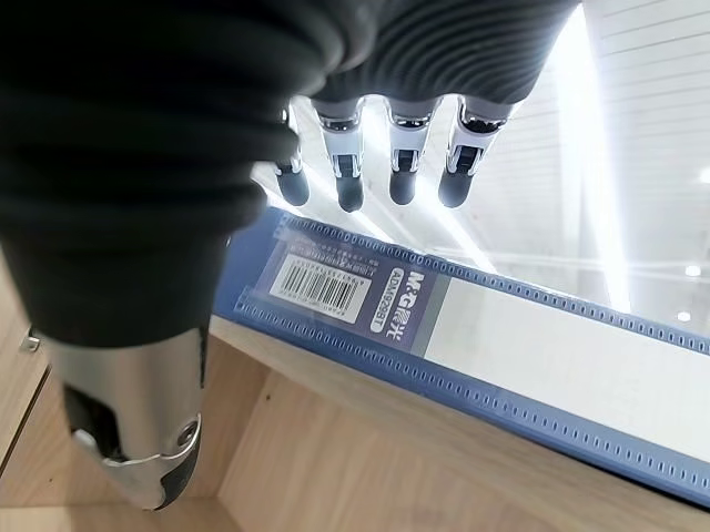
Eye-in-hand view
Q1. Say whether the surface at (576, 402) sits closer to the lens than the surface at (297, 195) does.
A1. yes

Q2. Tell me how far into the scene the surface at (478, 436) sits, measured from the camera. (Unit: centimeters)
A2. 11.2 cm

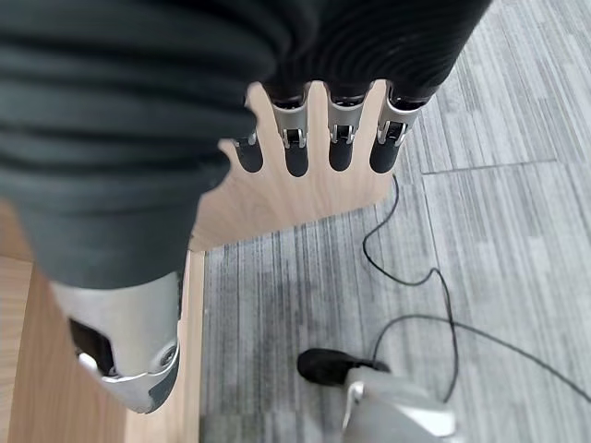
Q3. Say whether the surface at (259, 242) sits closer to the lens than the surface at (173, 171) does.
A3. no

Q4. Tell me how far into the scene the surface at (221, 288) sits, measured from the camera. (Unit: centimeters)
A4. 64.6 cm

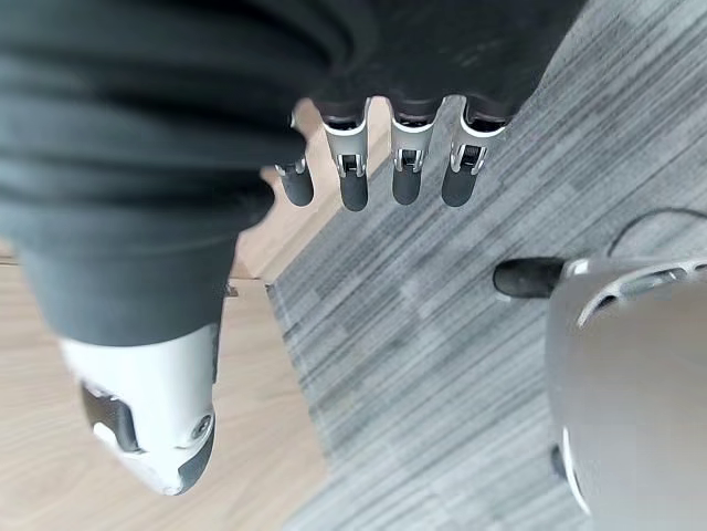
Q5. Say whether the surface at (517, 97) sits closer to the lens than the surface at (533, 274) does.
A5. yes

Q6. Tell me how far into the scene the surface at (35, 395) sits, measured from the camera. (Unit: centimeters)
A6. 33.0 cm

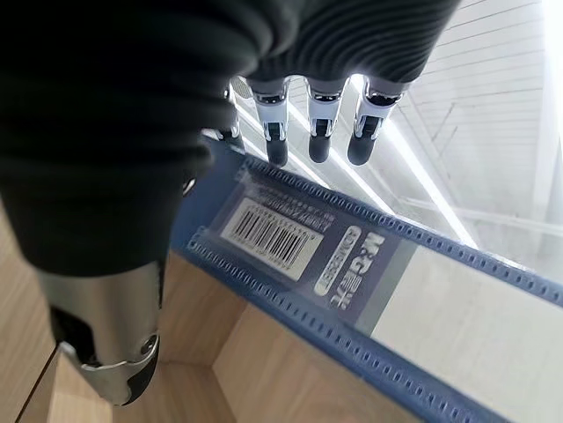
Q7. Say whether the surface at (220, 92) sits closer to the lens than the surface at (464, 288) does.
A7. yes

Q8. Tell me how far into the scene the surface at (147, 272) sits, measured from the camera. (Unit: centimeters)
A8. 6.8 cm

